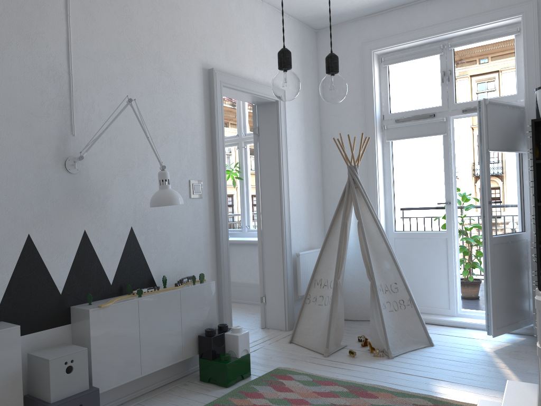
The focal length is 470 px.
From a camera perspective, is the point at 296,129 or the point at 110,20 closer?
the point at 110,20

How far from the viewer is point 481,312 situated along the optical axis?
4152mm

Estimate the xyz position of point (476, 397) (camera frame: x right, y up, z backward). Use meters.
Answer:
(1.16, -1.08, -2.65)

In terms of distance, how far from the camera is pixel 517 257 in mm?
3750

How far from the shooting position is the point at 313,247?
467 centimetres

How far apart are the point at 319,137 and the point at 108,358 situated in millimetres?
3097

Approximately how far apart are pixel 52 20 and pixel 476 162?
25.5 m

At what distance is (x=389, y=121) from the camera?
179 inches

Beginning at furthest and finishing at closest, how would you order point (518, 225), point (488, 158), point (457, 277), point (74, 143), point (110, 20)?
1. point (457, 277)
2. point (518, 225)
3. point (488, 158)
4. point (110, 20)
5. point (74, 143)

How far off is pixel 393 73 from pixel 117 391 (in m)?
3.63

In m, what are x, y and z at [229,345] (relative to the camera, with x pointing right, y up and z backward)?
(-0.27, -0.91, -3.07)

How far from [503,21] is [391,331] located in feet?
8.72

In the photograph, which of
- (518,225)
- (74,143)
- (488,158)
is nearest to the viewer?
(74,143)

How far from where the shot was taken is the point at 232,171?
5897 mm

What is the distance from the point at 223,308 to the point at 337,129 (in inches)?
88.0

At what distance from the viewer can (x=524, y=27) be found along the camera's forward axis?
3720 millimetres

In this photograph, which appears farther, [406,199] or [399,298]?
[406,199]

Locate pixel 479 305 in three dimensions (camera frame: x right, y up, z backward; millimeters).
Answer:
(2123, -1002, -4748)

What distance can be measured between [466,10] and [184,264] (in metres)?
3.17

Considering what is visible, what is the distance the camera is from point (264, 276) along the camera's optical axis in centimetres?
432

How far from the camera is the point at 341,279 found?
14.2 feet

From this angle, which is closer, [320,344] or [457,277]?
[320,344]

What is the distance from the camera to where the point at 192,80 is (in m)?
3.37
